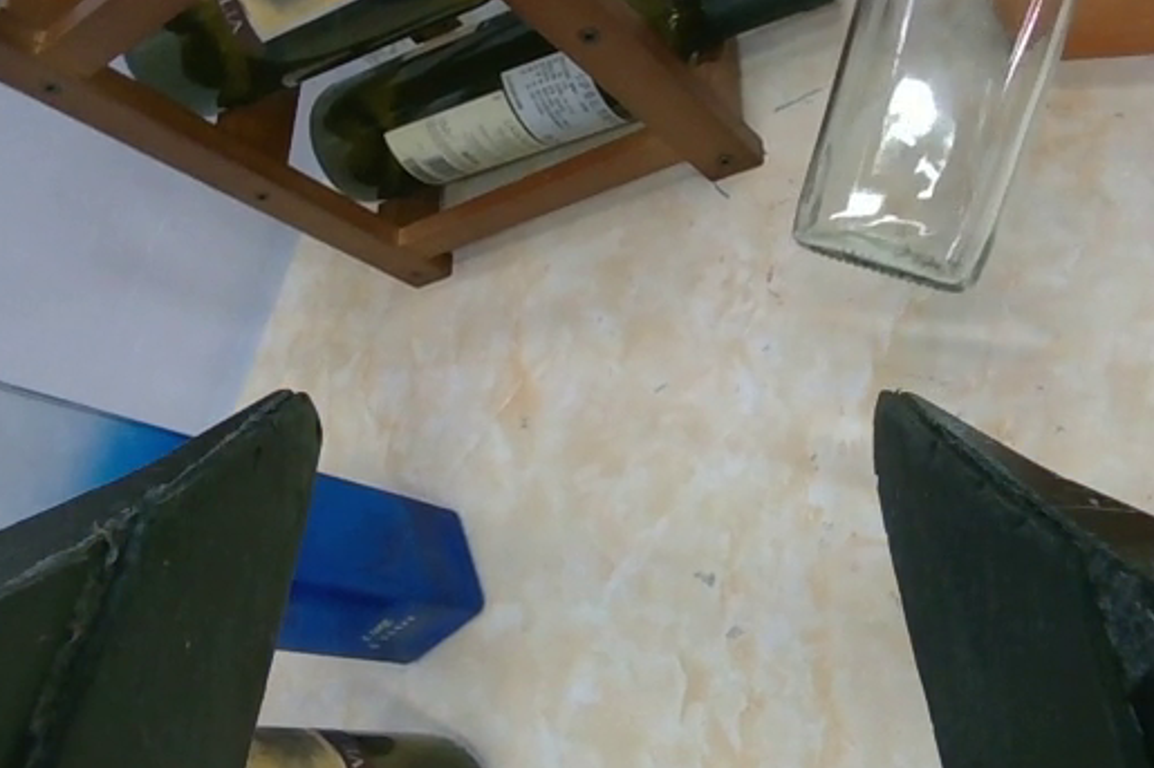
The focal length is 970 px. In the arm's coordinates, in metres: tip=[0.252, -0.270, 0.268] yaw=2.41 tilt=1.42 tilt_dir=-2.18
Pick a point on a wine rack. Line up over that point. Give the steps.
Wine rack: at (43, 41)
Spot straight below the gripper: (1059, 637)
Gap right in the picture ≈ -0.268 m
Gap up in the picture ≈ 0.220 m
Picture right, in the arm's axes = (cos(yaw), sin(yaw)) = (cos(2.41), sin(2.41)) = (-0.744, 0.668)
Picture up, in the arm's axes = (-sin(yaw), cos(yaw)) = (-0.668, -0.744)
Move = gap right × picture right + gap up × picture up = -0.268 × (-0.744, 0.668) + 0.220 × (-0.668, -0.744) = (0.052, -0.343) m
Goal = tip + move = (0.252, -0.270) + (0.052, -0.343) = (0.304, -0.613) m
Distance to move = √(0.052² + (-0.343)²) = 0.347 m
Lined up to begin with (within 0.02 m)? 0.347 ≥ 0.02, so no
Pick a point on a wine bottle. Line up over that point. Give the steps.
Wine bottle: at (480, 101)
Spot straight below the gripper: (1059, 637)
Gap right in the picture ≈ -0.198 m
Gap up in the picture ≈ 0.268 m
Picture right, in the arm's axes = (cos(yaw), sin(yaw)) = (cos(2.41), sin(2.41)) = (-0.744, 0.668)
Picture up, in the arm's axes = (-sin(yaw), cos(yaw)) = (-0.668, -0.744)
Move = gap right × picture right + gap up × picture up = -0.198 × (-0.744, 0.668) + 0.268 × (-0.668, -0.744) = (-0.032, -0.332) m
Goal = tip + move = (0.252, -0.270) + (-0.032, -0.332) = (0.220, -0.602) m
Distance to move = √((-0.032)² + (-0.332)²) = 0.334 m
Lined up to begin with (within 0.02 m)? 0.334 ≥ 0.02, so no
